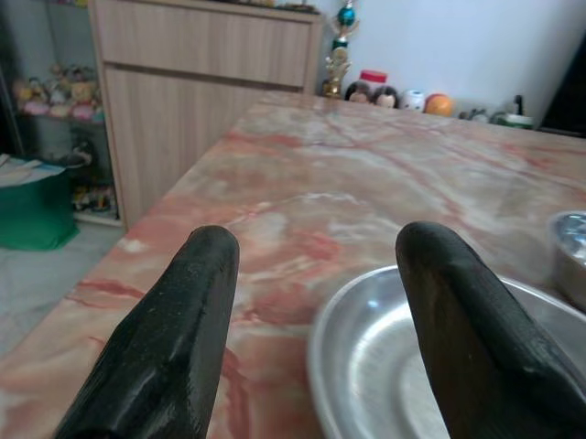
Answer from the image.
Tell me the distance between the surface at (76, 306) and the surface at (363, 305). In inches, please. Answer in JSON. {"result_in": 7.2}
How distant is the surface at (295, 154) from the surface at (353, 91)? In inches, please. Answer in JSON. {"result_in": 37.2}
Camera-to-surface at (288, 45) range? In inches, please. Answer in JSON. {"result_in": 35.5}
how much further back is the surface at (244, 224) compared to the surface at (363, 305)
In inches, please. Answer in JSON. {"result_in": 4.2}
